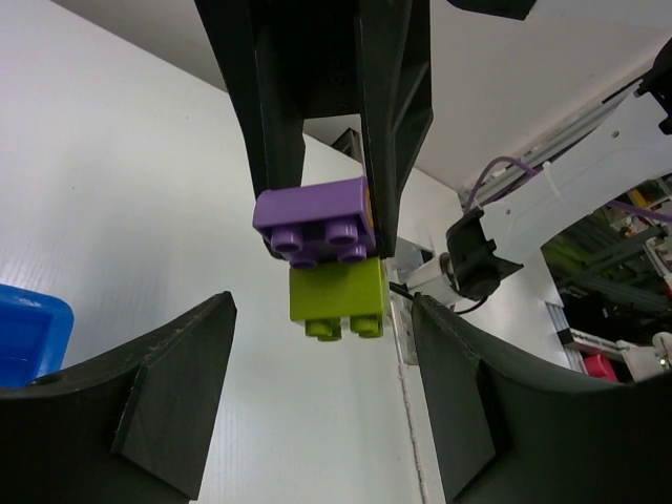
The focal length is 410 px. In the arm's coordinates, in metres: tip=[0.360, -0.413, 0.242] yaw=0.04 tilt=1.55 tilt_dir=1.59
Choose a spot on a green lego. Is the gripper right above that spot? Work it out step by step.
Green lego: at (328, 293)
Going straight down, the gripper lands at: (321, 303)
Gap right in the image ≈ -0.010 m
Gap up in the image ≈ -0.011 m (measured in the arm's xy plane; from this camera angle, the point appears above the landing spot)
Image right, in the arm's axes = (cos(yaw), sin(yaw)) = (cos(0.04), sin(0.04)) = (0.999, 0.040)
Image up, in the arm's axes = (-sin(yaw), cos(yaw)) = (-0.040, 0.999)
Move = gap right × image right + gap up × image up = -0.010 × (0.999, 0.040) + (-0.011) × (-0.040, 0.999) = (-0.010, -0.011) m
Target = tip + move = (0.360, -0.413) + (-0.010, -0.011) = (0.350, -0.424) m
Distance to move = √((-0.010)² + (-0.011)²) = 0.015 m
Lined up (within 0.02 m)? 0.015 < 0.02, so yes
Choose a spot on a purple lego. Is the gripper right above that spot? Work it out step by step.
Purple lego: at (316, 225)
Going straight down, the gripper lands at: (321, 303)
Gap right in the image ≈ -0.025 m
Gap up in the image ≈ -0.001 m
Image right, in the arm's axes = (cos(yaw), sin(yaw)) = (cos(0.04), sin(0.04)) = (0.999, 0.040)
Image up, in the arm's axes = (-sin(yaw), cos(yaw)) = (-0.040, 0.999)
Move = gap right × image right + gap up × image up = -0.025 × (0.999, 0.040) + (-0.001) × (-0.040, 0.999) = (-0.025, -0.002) m
Target = tip + move = (0.360, -0.413) + (-0.025, -0.002) = (0.335, -0.415) m
Distance to move = √((-0.025)² + (-0.002)²) = 0.025 m
Lined up (within 0.02 m)? 0.025 ≥ 0.02, so no
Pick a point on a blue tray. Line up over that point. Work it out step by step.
Blue tray: at (36, 320)
Going straight down, the gripper lands at: (321, 303)
Gap right in the image ≈ -0.091 m
Gap up in the image ≈ 0.036 m (measured in the arm's xy plane; from this camera angle, the point appears below the landing spot)
Image right, in the arm's axes = (cos(yaw), sin(yaw)) = (cos(0.04), sin(0.04)) = (0.999, 0.040)
Image up, in the arm's axes = (-sin(yaw), cos(yaw)) = (-0.040, 0.999)
Move = gap right × image right + gap up × image up = -0.091 × (0.999, 0.040) + 0.036 × (-0.040, 0.999) = (-0.092, 0.032) m
Target = tip + move = (0.360, -0.413) + (-0.092, 0.032) = (0.268, -0.381) m
Distance to move = √((-0.092)² + 0.032²) = 0.097 m
Lined up before moving (within 0.02 m)? 0.097 ≥ 0.02, so no
